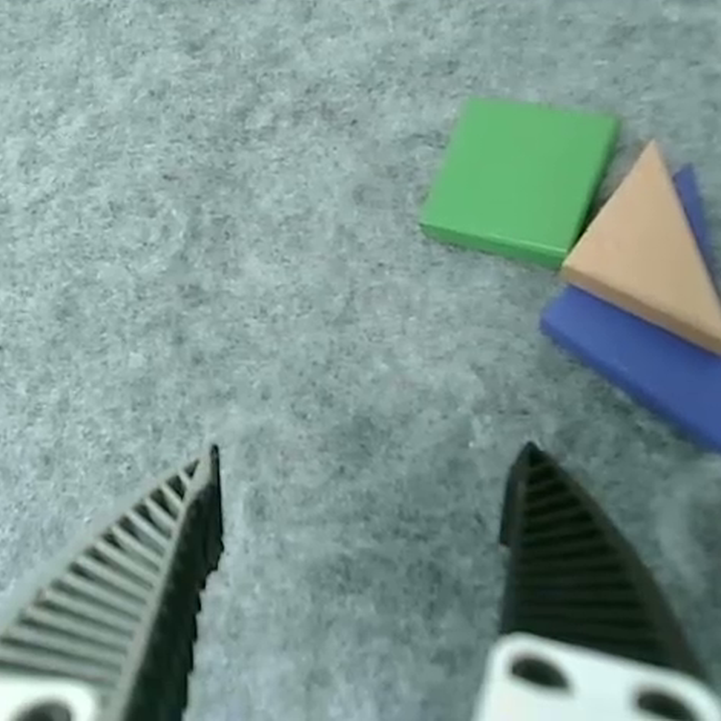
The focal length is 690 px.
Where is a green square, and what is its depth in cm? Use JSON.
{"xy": [525, 164], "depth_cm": 16.3}
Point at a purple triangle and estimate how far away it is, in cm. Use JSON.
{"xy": [678, 379], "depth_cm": 13.9}
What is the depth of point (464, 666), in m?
0.14
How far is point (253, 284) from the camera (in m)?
0.18
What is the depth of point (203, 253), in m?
0.19
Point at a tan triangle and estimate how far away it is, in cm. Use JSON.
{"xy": [637, 260], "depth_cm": 14.2}
